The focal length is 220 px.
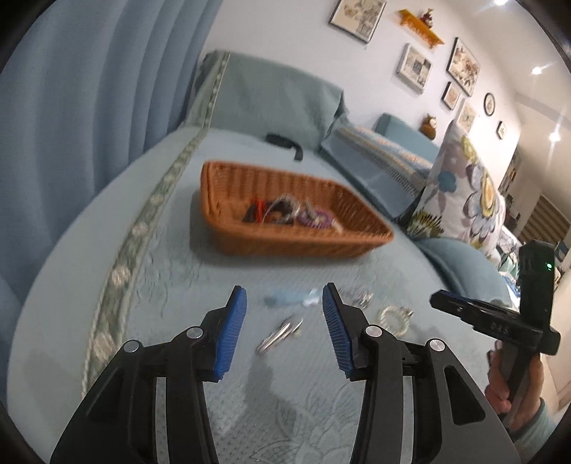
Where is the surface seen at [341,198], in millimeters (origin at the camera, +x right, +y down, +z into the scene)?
(113, -76, 434)

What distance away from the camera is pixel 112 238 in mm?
223

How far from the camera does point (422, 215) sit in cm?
52.9

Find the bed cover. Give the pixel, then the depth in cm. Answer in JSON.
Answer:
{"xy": [161, 286], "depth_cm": 19.9}

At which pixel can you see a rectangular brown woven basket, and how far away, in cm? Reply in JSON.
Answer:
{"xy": [228, 178], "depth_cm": 35.3}

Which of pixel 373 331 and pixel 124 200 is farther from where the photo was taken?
pixel 124 200

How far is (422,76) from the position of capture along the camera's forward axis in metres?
1.100

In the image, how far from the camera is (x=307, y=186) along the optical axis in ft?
1.363

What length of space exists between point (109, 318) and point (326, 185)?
417 mm

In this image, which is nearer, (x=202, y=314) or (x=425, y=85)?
(x=202, y=314)

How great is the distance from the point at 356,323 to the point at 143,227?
0.288 m

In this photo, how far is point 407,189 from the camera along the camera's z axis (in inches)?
24.19

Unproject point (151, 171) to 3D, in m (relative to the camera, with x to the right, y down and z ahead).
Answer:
(-0.295, -0.143, 0.403)

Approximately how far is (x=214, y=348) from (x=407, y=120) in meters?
1.868

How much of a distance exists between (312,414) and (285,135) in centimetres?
116.0

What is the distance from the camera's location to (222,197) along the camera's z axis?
35.4cm

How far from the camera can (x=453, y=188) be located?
463 millimetres

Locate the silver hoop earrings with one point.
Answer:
(280, 334)

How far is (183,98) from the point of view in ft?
2.816

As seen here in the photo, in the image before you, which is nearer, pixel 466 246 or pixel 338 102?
pixel 466 246
